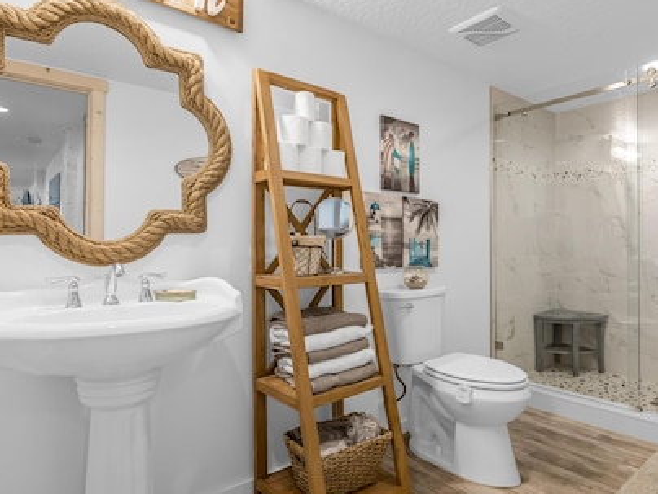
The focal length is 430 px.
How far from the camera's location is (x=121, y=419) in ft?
4.09

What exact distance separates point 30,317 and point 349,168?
121cm

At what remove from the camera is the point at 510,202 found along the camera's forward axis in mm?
2971

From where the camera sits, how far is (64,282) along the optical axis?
4.62ft

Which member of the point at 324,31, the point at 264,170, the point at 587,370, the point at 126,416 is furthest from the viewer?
the point at 587,370

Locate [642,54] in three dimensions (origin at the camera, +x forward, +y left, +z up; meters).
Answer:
(2.43, -1.81, 1.10)

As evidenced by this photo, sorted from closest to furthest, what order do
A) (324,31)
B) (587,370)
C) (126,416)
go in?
(126,416) < (324,31) < (587,370)

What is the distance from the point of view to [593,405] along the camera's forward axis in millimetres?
2390

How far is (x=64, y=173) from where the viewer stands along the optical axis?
1448mm

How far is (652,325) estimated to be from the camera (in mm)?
2827

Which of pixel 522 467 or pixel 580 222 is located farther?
pixel 580 222

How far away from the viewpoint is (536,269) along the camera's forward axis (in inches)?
124

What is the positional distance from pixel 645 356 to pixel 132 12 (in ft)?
11.6

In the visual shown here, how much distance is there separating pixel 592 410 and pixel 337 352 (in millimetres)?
1788

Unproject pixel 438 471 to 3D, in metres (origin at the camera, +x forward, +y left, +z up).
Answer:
(1.94, -0.53, -1.07)

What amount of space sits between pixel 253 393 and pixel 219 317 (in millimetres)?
691

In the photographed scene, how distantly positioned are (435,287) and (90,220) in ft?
5.45

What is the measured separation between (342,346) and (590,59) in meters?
2.29

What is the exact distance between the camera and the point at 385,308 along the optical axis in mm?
2181

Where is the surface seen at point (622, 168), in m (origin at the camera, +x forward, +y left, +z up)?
(2.84, -2.01, 0.53)

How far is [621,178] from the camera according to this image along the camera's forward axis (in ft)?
9.40

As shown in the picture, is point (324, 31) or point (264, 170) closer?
point (264, 170)

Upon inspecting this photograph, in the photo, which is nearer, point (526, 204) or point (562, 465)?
point (562, 465)
